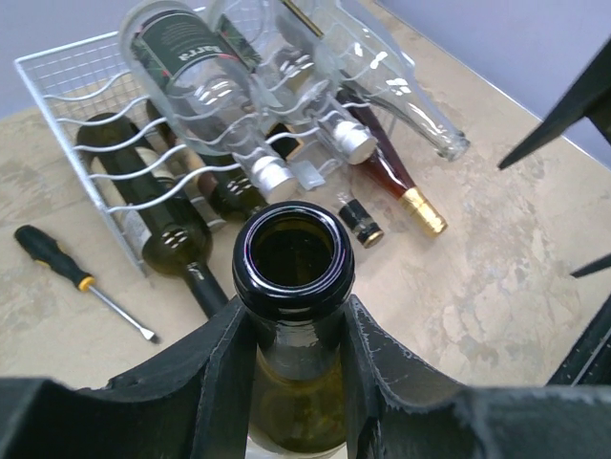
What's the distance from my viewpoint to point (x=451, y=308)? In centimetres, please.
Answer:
48.1
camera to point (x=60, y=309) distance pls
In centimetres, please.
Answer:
44.1
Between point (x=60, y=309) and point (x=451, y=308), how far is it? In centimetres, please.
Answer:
43.3
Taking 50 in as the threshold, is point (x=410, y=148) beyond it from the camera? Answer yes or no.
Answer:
No.
